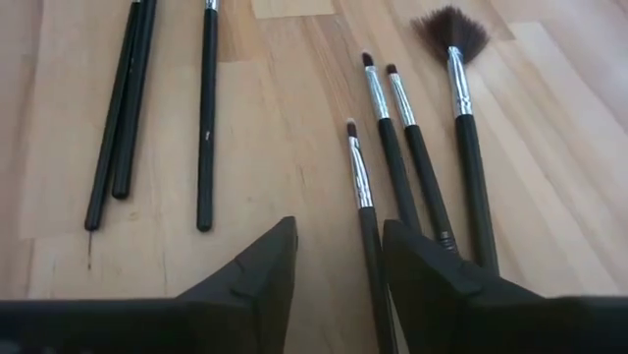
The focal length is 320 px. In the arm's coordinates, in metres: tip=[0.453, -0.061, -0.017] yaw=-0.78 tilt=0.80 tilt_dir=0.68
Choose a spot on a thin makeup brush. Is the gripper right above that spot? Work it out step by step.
Thin makeup brush: pixel (454, 35)
Going straight down, the gripper lands at: (341, 233)
Gap right in the image ≈ 0.056 m
Gap up in the image ≈ 0.094 m
Image right, in the arm's axes = (cos(yaw), sin(yaw)) = (cos(-0.78), sin(-0.78)) = (0.711, -0.703)
Image up, in the arm's axes = (-sin(yaw), cos(yaw)) = (0.703, 0.711)
Move = gap right × image right + gap up × image up = 0.056 × (0.711, -0.703) + 0.094 × (0.703, 0.711) = (0.106, 0.027) m
Goal = tip + move = (0.453, -0.061) + (0.106, 0.027) = (0.559, -0.034) m
Distance to move = √(0.106² + 0.027²) = 0.109 m
Lined up (within 0.02 m)? 0.109 ≥ 0.02, so no
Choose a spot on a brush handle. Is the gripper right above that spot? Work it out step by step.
Brush handle: pixel (478, 207)
Going straight down, the gripper lands at: (341, 233)
Gap right in the image ≈ 0.049 m
Gap up in the image ≈ 0.009 m
Image right, in the arm's axes = (cos(yaw), sin(yaw)) = (cos(-0.78), sin(-0.78)) = (0.711, -0.703)
Image up, in the arm's axes = (-sin(yaw), cos(yaw)) = (0.703, 0.711)
Move = gap right × image right + gap up × image up = 0.049 × (0.711, -0.703) + 0.009 × (0.703, 0.711) = (0.041, -0.028) m
Goal = tip + move = (0.453, -0.061) + (0.041, -0.028) = (0.494, -0.089) m
Distance to move = √(0.041² + (-0.028)²) = 0.050 m
Lined up (within 0.02 m)? 0.050 ≥ 0.02, so no
